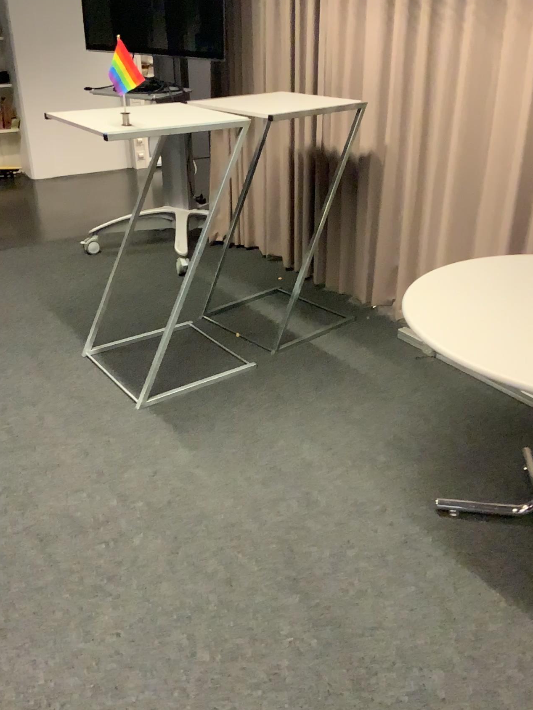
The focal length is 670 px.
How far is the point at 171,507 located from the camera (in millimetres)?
2224

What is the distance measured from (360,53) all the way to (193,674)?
2.75m

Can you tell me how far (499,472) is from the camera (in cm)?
237

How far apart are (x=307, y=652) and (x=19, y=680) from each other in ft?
2.31

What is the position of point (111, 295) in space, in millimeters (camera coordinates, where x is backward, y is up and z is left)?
(-3777, 334, 874)

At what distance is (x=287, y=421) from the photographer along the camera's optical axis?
8.77ft

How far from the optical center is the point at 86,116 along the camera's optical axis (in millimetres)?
2717

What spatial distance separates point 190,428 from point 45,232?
9.20 feet

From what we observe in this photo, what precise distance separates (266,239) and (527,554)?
2.73 meters

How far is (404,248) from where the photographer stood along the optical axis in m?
3.31

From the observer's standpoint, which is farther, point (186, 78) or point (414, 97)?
point (186, 78)

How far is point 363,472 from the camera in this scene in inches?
93.6

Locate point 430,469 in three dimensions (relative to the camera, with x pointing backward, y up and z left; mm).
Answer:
(-2386, -406, -581)

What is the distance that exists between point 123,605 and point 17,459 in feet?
2.75

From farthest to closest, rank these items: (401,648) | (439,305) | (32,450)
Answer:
(32,450) → (439,305) → (401,648)

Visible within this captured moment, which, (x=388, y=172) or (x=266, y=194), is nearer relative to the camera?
(x=388, y=172)

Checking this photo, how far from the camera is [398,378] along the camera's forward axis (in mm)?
2966

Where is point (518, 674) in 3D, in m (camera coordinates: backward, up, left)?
(-1.66, -0.78, -0.62)

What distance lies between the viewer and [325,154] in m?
3.66

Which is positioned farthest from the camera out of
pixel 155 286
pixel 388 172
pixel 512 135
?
pixel 155 286

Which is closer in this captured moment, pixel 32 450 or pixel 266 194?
pixel 32 450

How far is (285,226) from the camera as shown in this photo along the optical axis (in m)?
4.10

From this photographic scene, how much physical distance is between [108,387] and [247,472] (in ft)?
2.78
